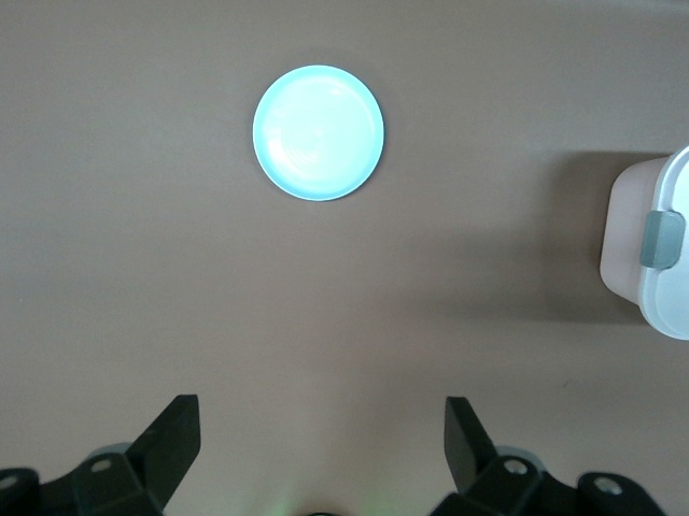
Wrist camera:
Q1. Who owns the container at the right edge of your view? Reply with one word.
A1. Unknown

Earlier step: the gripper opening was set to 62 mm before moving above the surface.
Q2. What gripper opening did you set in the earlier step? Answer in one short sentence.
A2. I set the gripper opening to 62 mm.

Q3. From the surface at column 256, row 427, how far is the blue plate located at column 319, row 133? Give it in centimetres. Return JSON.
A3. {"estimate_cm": 48.1}

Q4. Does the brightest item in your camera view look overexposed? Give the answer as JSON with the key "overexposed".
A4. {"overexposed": true}

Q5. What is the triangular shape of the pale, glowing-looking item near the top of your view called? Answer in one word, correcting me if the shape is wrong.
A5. Circle

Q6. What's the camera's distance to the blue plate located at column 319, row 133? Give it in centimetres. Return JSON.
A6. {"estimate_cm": 59.8}

